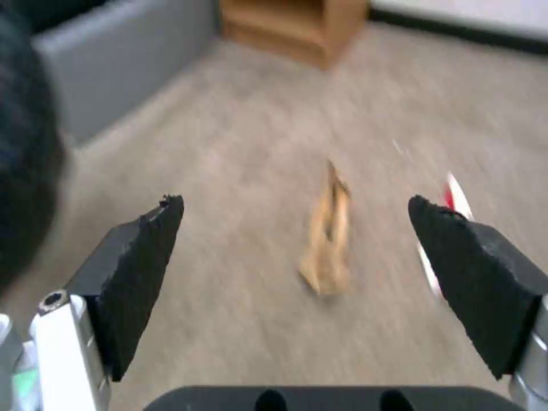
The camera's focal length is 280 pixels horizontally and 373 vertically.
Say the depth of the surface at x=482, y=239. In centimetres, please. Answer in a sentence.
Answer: From the lens, the surface at x=482, y=239 is about 8.5 cm away.
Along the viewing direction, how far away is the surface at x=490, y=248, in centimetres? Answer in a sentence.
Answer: From the viewpoint of this photo, the surface at x=490, y=248 is 8.2 cm away.
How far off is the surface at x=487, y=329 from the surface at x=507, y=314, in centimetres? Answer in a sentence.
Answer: The Euclidean distance from the surface at x=507, y=314 to the surface at x=487, y=329 measures 0.9 cm.
